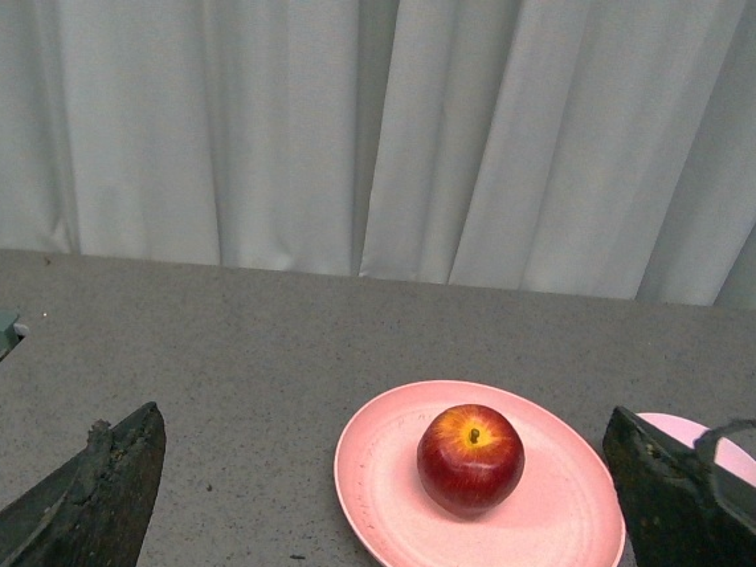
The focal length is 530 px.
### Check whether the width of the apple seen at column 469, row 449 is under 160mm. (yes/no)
Yes.

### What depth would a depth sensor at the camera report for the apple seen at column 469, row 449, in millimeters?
385mm.

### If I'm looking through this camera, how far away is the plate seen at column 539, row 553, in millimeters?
390mm.

